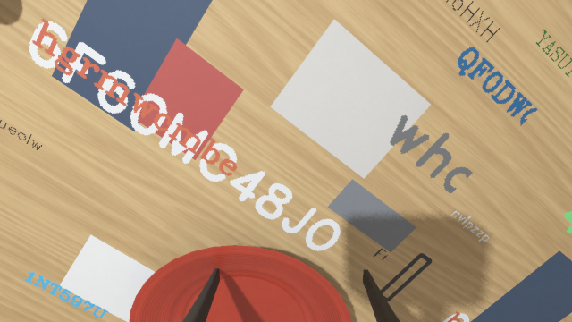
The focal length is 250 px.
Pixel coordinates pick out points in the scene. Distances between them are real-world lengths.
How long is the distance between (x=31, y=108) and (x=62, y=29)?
0.049 m

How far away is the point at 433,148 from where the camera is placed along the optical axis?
15.0 centimetres

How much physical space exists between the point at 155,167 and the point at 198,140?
0.033 meters

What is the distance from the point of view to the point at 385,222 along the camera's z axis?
16.4 centimetres

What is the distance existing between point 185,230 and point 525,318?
0.254 metres

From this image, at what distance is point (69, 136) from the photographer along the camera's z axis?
0.149 metres

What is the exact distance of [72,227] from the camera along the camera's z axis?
16.7 cm

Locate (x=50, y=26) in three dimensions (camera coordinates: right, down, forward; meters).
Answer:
(-0.124, -0.071, 0.133)

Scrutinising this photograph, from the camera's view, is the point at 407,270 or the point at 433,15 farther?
the point at 407,270

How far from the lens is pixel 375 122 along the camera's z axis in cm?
14.6

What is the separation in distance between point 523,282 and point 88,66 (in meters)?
0.308

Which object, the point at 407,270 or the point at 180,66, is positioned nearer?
the point at 180,66

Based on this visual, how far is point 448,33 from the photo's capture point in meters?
0.133

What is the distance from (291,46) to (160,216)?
0.432ft

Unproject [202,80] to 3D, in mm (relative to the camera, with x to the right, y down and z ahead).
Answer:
(-46, -44, 140)

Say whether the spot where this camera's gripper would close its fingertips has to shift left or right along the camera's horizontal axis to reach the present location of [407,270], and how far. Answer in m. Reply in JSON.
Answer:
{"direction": "right", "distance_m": 0.081}

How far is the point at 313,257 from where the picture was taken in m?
0.172

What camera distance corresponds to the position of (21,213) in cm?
16.4

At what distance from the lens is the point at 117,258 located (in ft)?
0.568

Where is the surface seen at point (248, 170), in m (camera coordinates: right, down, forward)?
(-0.023, 0.006, 0.155)

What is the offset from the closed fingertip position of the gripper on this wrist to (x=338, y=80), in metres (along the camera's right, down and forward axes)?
(0.026, -0.118, -0.022)

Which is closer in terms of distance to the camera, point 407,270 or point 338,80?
point 338,80

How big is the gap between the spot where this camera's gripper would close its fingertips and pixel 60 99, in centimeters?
17.1

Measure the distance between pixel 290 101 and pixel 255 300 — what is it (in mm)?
139
